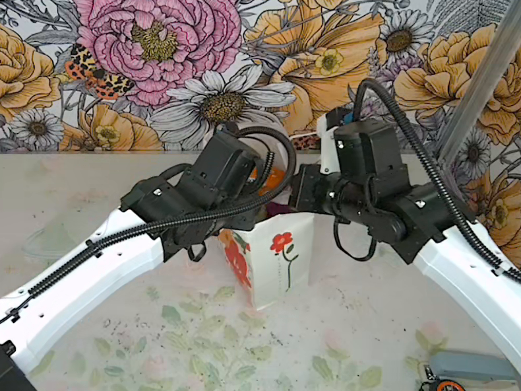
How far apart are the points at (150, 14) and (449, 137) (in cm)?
78.1
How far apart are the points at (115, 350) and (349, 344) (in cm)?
43.3
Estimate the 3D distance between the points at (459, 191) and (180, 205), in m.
0.977
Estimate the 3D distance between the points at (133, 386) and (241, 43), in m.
0.705
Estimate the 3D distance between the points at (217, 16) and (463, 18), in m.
0.497
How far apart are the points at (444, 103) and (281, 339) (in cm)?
69.4
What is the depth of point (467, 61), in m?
1.088
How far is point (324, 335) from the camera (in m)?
0.938
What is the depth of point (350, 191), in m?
0.617
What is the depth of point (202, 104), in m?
1.157
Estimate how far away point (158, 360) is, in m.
0.903
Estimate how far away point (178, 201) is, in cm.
53.3
